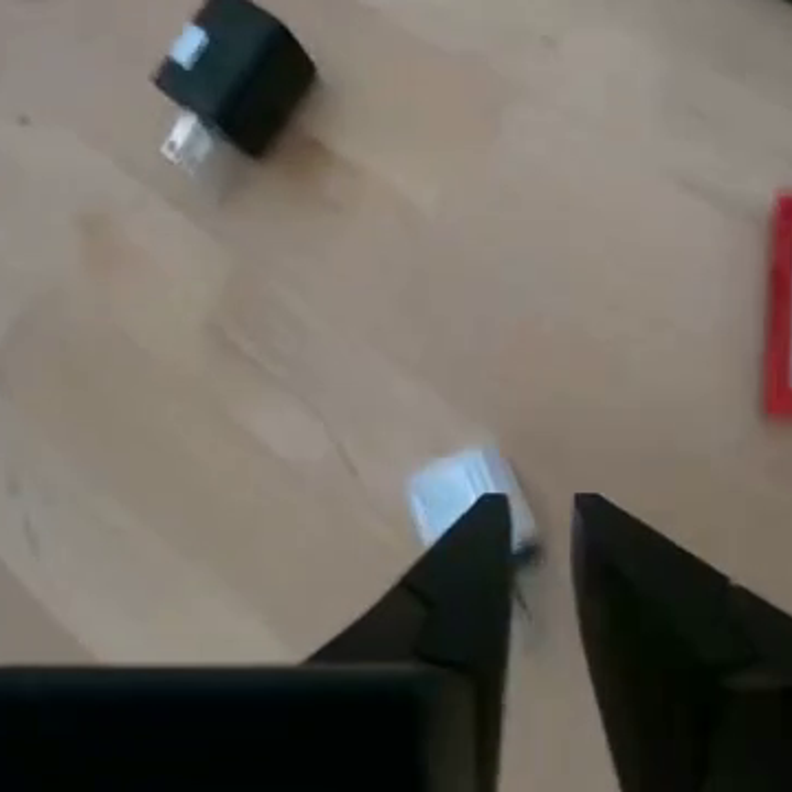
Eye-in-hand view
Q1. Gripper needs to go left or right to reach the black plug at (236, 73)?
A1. Left.

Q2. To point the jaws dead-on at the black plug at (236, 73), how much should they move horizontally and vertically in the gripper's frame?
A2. 0.081 meters left; 0.073 meters up.

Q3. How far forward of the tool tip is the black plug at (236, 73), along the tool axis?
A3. 0.141 meters.

